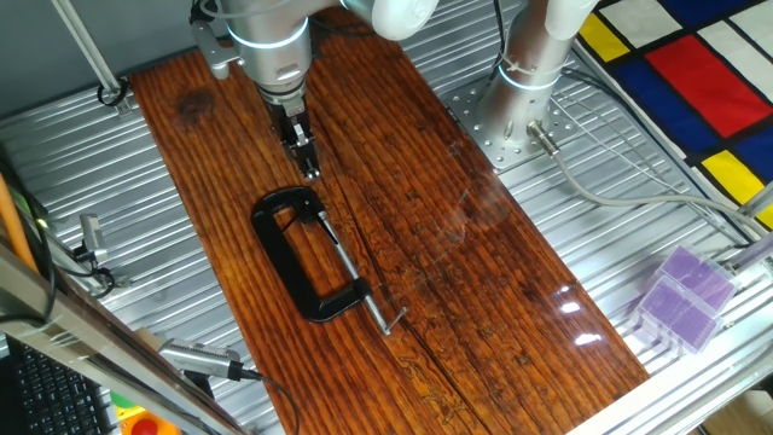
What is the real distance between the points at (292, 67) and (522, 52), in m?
0.482
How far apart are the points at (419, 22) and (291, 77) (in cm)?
19.0
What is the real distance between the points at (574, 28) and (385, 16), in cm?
48.6
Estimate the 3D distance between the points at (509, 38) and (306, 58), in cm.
46.0
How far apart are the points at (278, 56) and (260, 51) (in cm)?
2.3
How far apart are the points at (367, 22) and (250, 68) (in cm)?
17.7
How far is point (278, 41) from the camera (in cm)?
67.9
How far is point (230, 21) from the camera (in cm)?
66.5
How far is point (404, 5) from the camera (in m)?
0.618
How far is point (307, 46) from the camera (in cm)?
73.3
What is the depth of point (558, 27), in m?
0.940
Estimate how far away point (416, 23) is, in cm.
65.7
